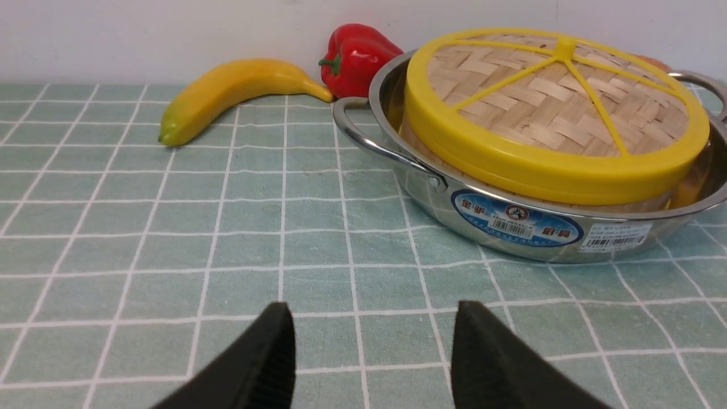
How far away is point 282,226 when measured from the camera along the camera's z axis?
35.2 cm

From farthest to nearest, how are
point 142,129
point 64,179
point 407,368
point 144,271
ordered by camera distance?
point 142,129, point 64,179, point 144,271, point 407,368

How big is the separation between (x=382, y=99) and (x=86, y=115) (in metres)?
0.27

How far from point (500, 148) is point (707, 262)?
0.19 metres

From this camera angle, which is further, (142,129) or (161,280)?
(142,129)

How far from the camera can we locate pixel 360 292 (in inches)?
12.17

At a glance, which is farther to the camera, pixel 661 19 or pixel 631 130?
pixel 661 19

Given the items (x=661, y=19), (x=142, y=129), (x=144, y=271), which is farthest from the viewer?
(x=661, y=19)

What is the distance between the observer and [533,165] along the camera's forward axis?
0.28m

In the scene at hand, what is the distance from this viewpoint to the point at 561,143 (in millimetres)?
330

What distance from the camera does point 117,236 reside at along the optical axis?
13.11 inches

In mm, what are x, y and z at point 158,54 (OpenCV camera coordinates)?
(-203, -152, 498)

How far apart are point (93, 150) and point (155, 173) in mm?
61

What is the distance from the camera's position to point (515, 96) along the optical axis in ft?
1.14

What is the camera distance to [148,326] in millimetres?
279

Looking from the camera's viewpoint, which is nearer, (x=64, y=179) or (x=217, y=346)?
(x=217, y=346)

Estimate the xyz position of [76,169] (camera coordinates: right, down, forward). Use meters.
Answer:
(-0.220, -0.032, 0.387)

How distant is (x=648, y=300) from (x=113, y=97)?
46.8 centimetres

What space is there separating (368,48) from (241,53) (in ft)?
0.44

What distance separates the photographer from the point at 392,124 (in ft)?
1.25

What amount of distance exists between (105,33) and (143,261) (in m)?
0.28

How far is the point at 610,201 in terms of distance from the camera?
293 mm

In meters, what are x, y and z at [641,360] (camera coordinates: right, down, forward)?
(0.151, 0.083, 0.285)
